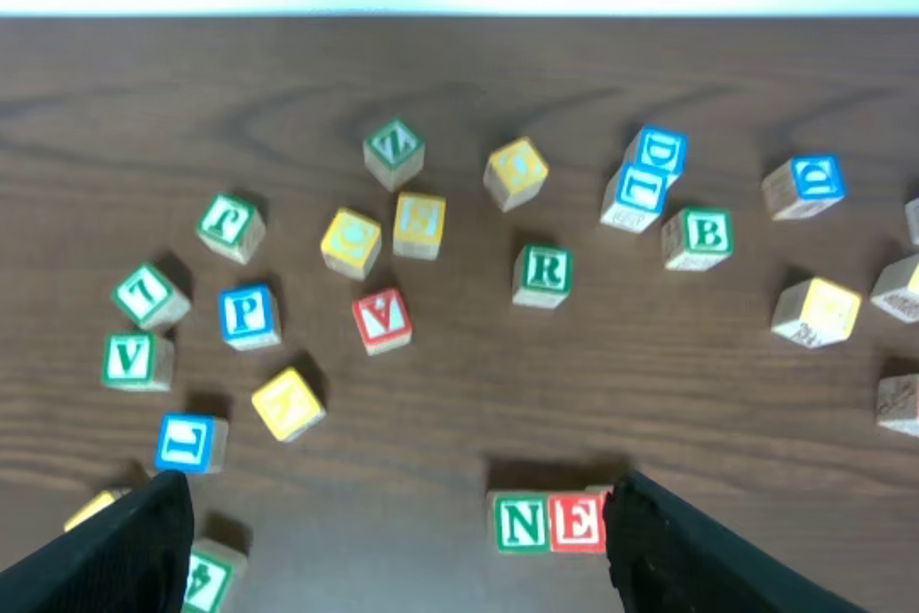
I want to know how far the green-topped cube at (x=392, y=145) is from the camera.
It's 0.362 m away.
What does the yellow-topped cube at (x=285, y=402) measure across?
Around 0.031 m across.
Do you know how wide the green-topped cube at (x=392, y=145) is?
About 0.037 m across.
